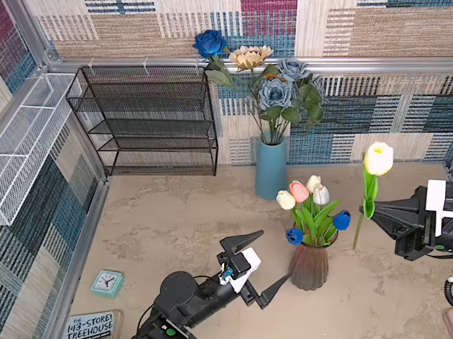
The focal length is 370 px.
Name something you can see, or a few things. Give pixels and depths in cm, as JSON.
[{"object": "blue tulip stem", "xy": [295, 236], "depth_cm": 71.5}, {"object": "red ribbed glass vase", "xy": [309, 267], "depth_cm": 98.6}, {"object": "black wire shelf rack", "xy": [142, 120], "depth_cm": 113.0}]
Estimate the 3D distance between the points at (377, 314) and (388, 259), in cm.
16.7
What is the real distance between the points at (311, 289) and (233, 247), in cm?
35.0
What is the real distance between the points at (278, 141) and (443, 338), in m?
0.65
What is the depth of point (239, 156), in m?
1.25
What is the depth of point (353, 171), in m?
1.25
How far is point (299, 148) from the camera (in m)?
1.24
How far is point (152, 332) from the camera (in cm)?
60.1
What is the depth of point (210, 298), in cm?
64.0
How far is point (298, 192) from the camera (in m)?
0.77
